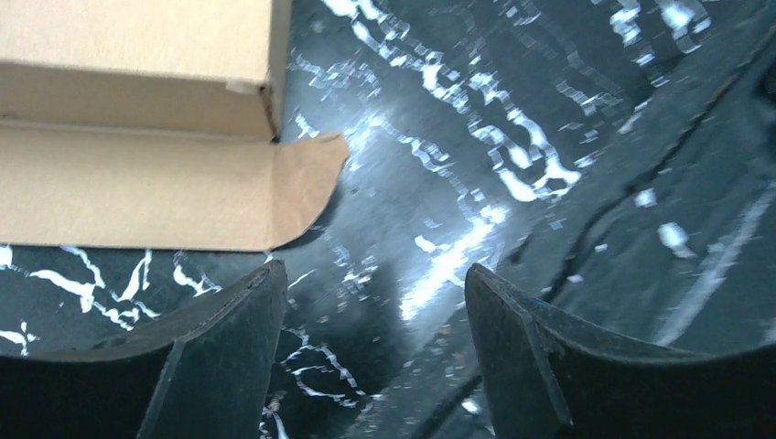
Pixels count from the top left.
how much do we shift the wrist sideways to center the fingers on the box at (144, 165)
Use millimeters. No need to be exact.
Answer:
120 mm left
How far in front of the end effector tip, along its axis, is the box at (144, 165) in millimeters? No need to be exact.
Answer:
71 mm
